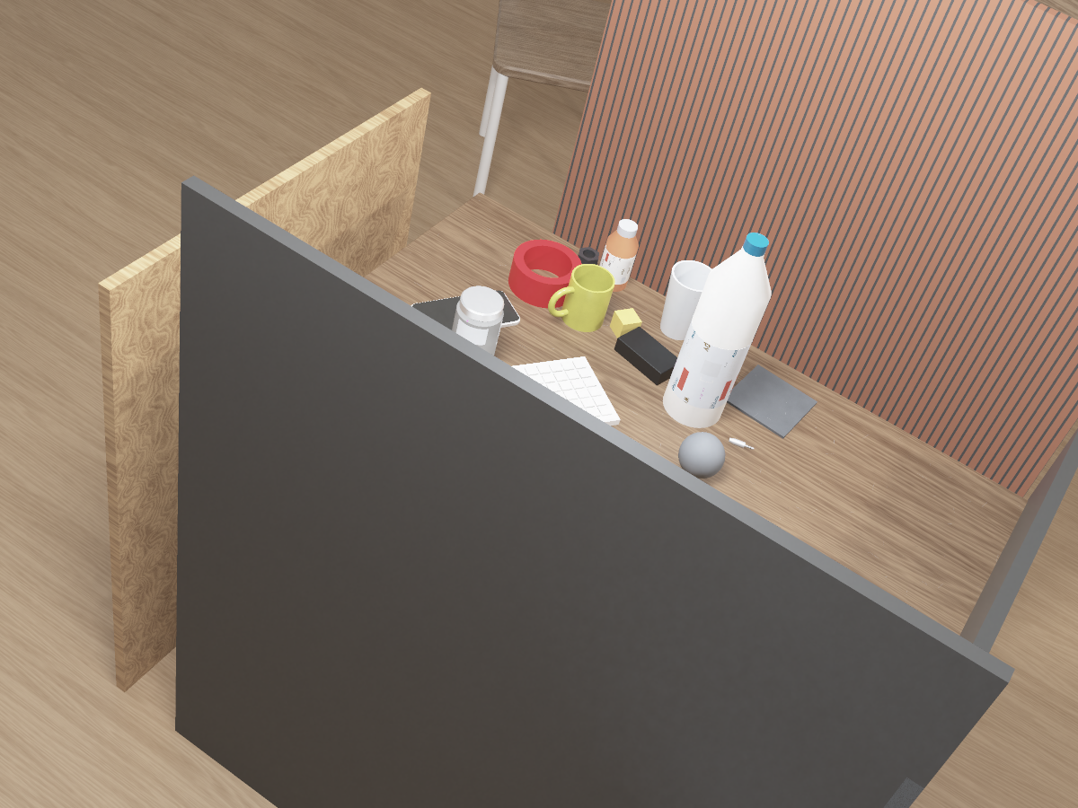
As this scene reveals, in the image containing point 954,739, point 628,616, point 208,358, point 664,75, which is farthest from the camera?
point 664,75

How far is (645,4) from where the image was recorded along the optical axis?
2.27m

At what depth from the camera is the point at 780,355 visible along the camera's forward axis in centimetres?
250.3

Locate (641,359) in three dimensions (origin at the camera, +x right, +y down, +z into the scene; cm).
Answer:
(15.1, -6.5, 195.9)

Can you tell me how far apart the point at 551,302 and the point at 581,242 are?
679 mm

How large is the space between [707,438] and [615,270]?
37.7 centimetres

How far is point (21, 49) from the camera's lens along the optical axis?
3643 mm

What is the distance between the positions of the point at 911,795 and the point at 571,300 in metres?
0.89

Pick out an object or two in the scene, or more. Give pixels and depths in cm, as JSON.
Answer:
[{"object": "nut", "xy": [588, 256], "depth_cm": 213.8}, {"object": "bottle", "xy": [621, 252], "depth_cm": 203.9}]

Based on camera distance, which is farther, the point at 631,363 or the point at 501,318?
the point at 631,363

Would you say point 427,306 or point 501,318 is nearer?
point 501,318

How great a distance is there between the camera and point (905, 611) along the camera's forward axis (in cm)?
126.6

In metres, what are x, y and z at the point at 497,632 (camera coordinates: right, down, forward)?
(-0.051, 0.280, 1.633)

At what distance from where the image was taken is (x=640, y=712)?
156.1 cm

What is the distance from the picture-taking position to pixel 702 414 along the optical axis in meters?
1.89

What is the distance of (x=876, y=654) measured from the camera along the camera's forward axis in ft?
4.27

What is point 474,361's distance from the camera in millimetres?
1394

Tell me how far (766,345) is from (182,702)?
122.6 cm
